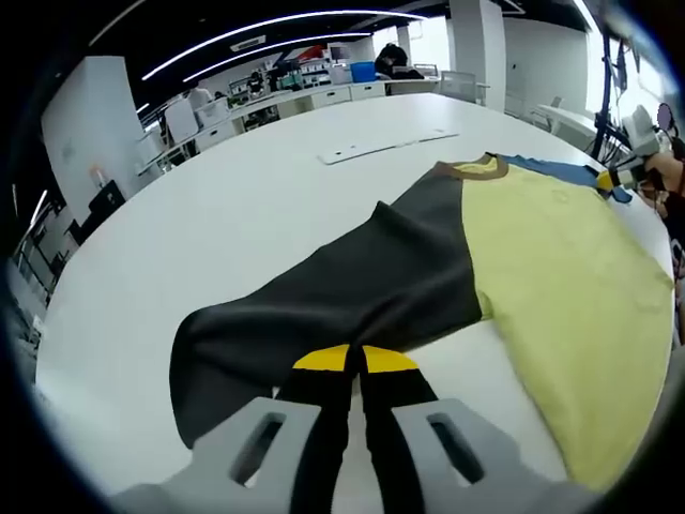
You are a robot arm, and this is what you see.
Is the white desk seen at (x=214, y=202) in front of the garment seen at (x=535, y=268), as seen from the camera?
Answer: nope
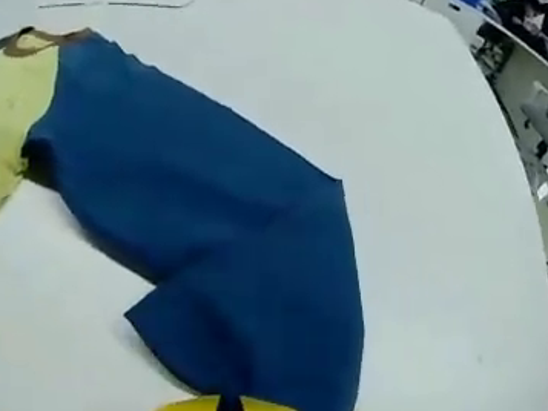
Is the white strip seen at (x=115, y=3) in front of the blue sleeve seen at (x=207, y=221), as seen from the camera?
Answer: nope
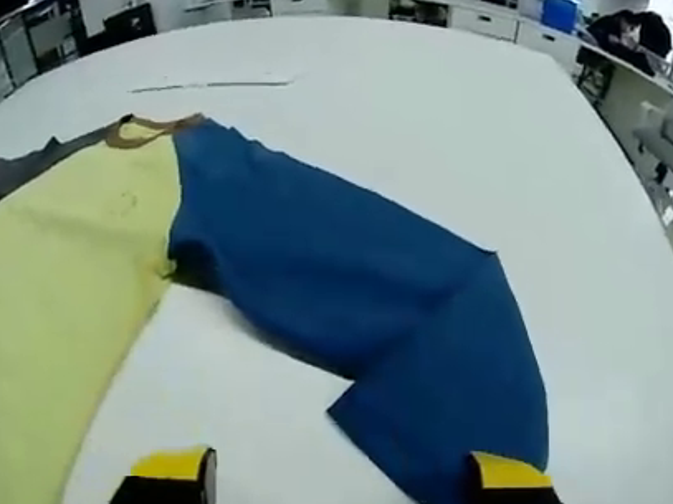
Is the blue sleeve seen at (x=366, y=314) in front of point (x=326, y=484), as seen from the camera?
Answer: nope
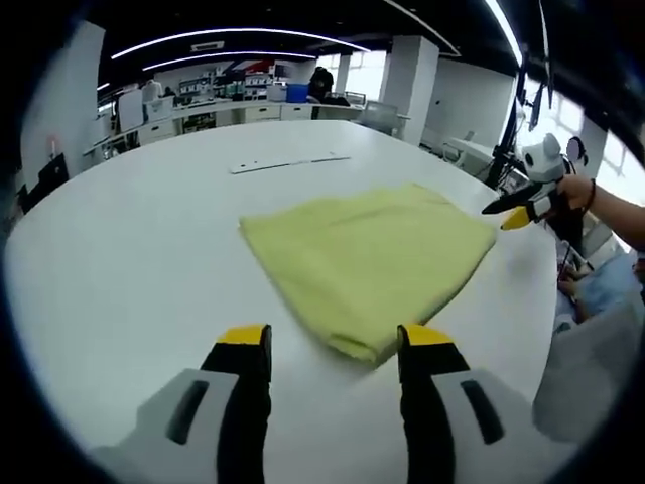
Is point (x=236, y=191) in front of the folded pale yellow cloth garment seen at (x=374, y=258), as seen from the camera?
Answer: nope
